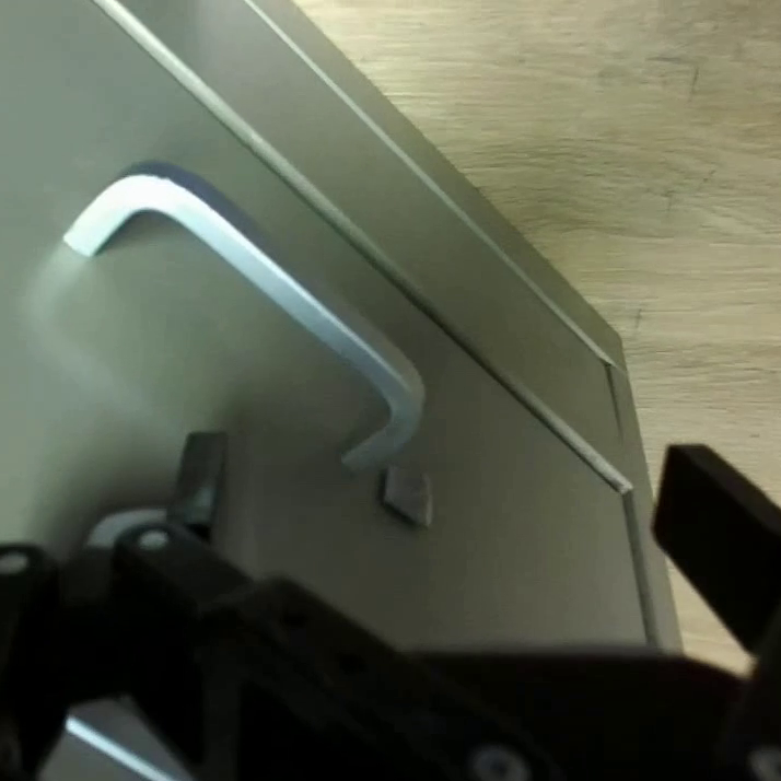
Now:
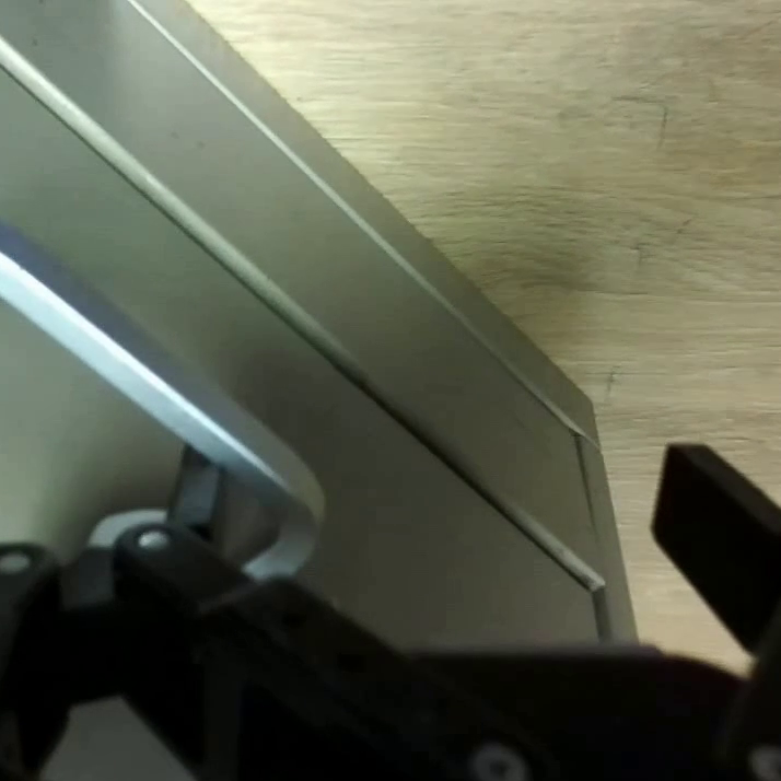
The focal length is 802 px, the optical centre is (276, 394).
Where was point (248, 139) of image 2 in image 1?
[324, 99]
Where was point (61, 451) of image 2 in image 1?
[220, 353]
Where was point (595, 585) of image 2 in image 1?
[624, 489]
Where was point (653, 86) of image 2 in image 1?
[685, 48]
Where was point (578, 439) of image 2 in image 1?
[609, 368]
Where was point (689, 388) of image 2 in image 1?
[709, 324]
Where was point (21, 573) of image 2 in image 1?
on the gripper
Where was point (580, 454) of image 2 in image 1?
[611, 381]
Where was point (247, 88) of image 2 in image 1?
[319, 51]
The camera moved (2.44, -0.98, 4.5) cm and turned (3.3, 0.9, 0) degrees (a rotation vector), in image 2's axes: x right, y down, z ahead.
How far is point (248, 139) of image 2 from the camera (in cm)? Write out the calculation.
In image 1: (324, 99)
Lens distortion: small
Corrected for the turn = (324, 99) rotated by (-3.3, -0.9, 0) degrees = (311, 151)
Shift in x = 311 − 248 = 63 px
Pixels from centre = 311 − 276 = 35 px
Depth = (focal length × move right − pixels from centre × move ahead) ÷ shift = (802 × 2.44 − 35 × 4.5) ÷ 63 = (1956.88 − 157.5) ÷ 63 = 1799.38 ÷ 63 = 28.6 cm
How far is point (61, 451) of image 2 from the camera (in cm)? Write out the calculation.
In image 1: (220, 353)
Lens distortion: small
Corrected for the turn = (220, 353) rotated by (-3.3, -0.9, 0) degrees = (207, 399)
Shift in x = 207 − 61 = 146 px
Pixels from centre = 207 − 276 = -69 px
Depth = (focal length × move right − pixels from centre × move ahead) ÷ shift = (802 × 2.44 − (-69) × 4.5) ÷ 146 = (1956.88 − (-310.5)) ÷ 146 = 2267.38 ÷ 146 = 15.5 cm
